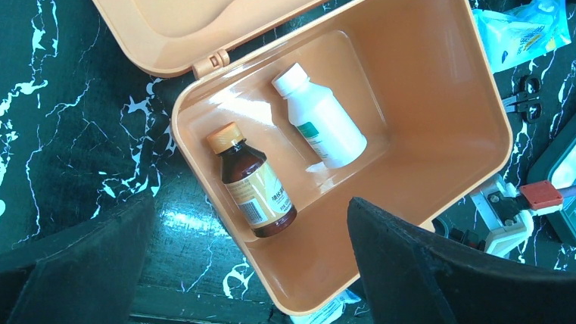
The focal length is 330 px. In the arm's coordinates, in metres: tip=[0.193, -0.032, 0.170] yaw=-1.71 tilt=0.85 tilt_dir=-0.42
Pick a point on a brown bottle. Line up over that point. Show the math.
Brown bottle: pixel (250, 179)
Where the gripper would land: (199, 171)
Offset right in the image ≈ 0.036 m
Offset up in the image ≈ -0.004 m
Image right, in the arm's axes = (cos(yaw), sin(yaw)) = (cos(-1.71), sin(-1.71)) = (-0.139, -0.990)
Image up, in the arm's axes = (-sin(yaw), cos(yaw)) = (0.990, -0.139)
Move = offset right × image right + offset up × image up = 0.036 × (-0.139, -0.990) + (-0.004) × (0.990, -0.139) = (-0.009, -0.035) m
Goal = tip + move = (0.193, -0.032) + (-0.009, -0.035) = (0.184, -0.067) m
Distance to move = √((-0.009)² + (-0.035)²) = 0.036 m
Already lined up (within 0.02 m)? 0.036 ≥ 0.02, so no
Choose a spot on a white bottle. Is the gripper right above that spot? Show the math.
White bottle: pixel (319, 118)
Where the gripper would land: (199, 171)
Offset right in the image ≈ 0.097 m
Offset up in the image ≈ 0.047 m
Image right, in the arm's axes = (cos(yaw), sin(yaw)) = (cos(-1.71), sin(-1.71)) = (-0.139, -0.990)
Image up, in the arm's axes = (-sin(yaw), cos(yaw)) = (0.990, -0.139)
Move = offset right × image right + offset up × image up = 0.097 × (-0.139, -0.990) + 0.047 × (0.990, -0.139) = (0.033, -0.103) m
Goal = tip + move = (0.193, -0.032) + (0.033, -0.103) = (0.226, -0.135) m
Distance to move = √(0.033² + (-0.103)²) = 0.108 m
Lined up (within 0.02 m)? 0.108 ≥ 0.02, so no
